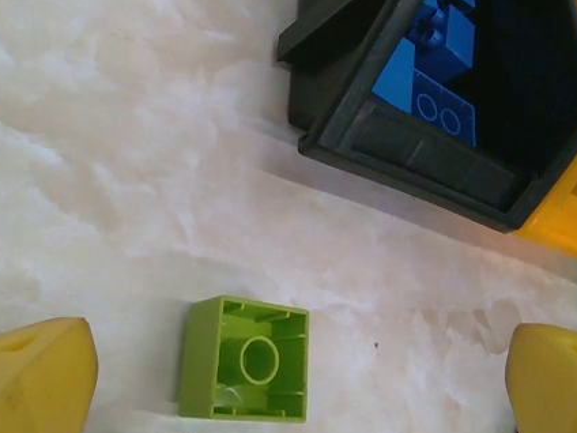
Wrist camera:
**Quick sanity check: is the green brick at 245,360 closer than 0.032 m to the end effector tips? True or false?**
False

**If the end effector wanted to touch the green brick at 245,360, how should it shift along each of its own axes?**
Left 0.016 m / down 0.052 m / forward 0.046 m

